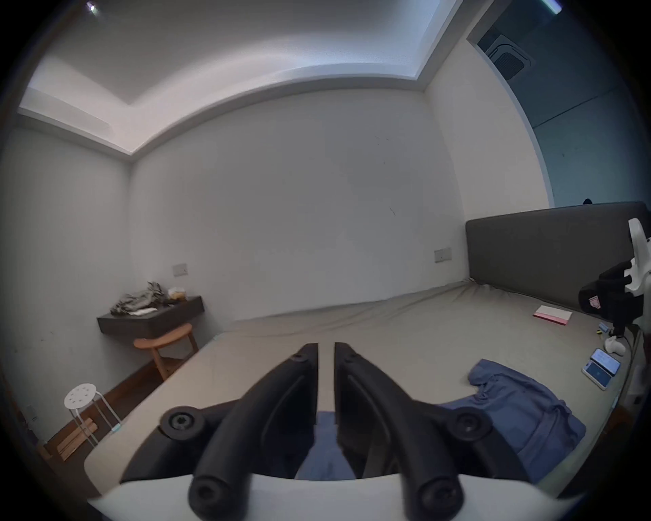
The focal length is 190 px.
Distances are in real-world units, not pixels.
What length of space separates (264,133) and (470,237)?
1.86m

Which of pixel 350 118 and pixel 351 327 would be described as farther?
pixel 350 118

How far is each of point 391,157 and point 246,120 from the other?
4.141ft

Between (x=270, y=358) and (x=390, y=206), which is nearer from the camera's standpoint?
(x=270, y=358)

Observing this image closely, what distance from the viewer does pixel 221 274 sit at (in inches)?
53.87

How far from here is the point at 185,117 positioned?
1108mm

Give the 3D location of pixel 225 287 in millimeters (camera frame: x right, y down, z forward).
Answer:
(-789, 207, 1376)

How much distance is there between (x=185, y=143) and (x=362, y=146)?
163.3cm

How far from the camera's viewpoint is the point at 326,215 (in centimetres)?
134.4

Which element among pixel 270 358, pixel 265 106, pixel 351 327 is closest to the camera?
pixel 270 358

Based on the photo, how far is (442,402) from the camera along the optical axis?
378 mm

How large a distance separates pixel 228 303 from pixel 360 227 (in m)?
1.18

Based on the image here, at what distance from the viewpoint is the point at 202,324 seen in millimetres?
1395

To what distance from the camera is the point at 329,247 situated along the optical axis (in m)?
1.36

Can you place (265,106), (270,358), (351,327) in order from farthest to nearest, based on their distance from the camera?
(265,106) → (351,327) → (270,358)

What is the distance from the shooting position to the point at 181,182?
4.282 ft

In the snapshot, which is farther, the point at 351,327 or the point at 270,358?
the point at 351,327

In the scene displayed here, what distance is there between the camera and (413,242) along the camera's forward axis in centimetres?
135.9

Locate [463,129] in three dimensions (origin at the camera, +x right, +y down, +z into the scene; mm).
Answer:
(1091, -1043, 1024)

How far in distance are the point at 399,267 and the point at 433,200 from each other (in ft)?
2.03

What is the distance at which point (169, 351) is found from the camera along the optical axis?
4.357 ft

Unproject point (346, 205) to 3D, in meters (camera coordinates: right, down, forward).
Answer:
(0.145, -0.403, 1.339)

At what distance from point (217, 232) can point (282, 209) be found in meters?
0.55
